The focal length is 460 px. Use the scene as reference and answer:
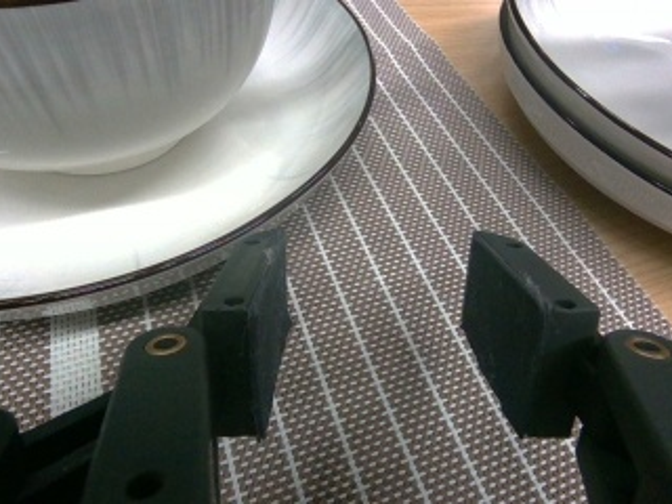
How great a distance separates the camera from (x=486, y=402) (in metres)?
0.113

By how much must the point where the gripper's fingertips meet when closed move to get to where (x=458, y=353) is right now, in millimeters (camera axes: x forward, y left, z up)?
(7, -22, -20)

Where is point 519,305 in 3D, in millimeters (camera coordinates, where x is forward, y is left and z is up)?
(76, -31, -9)

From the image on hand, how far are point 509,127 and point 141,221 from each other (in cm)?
14.0

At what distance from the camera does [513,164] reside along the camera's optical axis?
0.167 meters

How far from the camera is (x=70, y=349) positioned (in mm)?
111

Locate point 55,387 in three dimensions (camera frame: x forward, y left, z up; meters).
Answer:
(0.106, 0.066, -0.032)

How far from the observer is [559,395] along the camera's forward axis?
7.2 cm

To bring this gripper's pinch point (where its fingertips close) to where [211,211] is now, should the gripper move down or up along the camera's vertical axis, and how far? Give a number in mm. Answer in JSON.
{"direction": "up", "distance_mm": 19}

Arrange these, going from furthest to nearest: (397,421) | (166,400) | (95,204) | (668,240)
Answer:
(668,240), (95,204), (397,421), (166,400)

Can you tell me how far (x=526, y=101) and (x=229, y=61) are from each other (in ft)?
0.325

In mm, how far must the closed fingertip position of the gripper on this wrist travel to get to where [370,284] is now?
18

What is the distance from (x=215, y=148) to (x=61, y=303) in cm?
7.7

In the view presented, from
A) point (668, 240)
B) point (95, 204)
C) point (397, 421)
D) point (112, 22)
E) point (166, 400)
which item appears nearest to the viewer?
point (166, 400)

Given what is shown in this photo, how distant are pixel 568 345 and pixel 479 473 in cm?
5.0

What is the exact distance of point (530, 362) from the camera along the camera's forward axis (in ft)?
0.238

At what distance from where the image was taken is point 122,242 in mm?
121

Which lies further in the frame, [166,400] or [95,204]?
[95,204]

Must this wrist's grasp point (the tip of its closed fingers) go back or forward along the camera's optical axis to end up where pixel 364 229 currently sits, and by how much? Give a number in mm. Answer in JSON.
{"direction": "forward", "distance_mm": 29}

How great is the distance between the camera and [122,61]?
0.274 ft

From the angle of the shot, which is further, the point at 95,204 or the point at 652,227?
the point at 652,227

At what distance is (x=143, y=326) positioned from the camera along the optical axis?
116 millimetres

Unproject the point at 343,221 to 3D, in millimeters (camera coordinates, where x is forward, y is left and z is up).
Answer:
(143, -2, 10)

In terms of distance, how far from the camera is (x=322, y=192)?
15.0cm

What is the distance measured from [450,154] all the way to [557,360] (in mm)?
110

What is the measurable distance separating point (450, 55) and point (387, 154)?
78 mm

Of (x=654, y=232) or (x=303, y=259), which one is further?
(x=654, y=232)
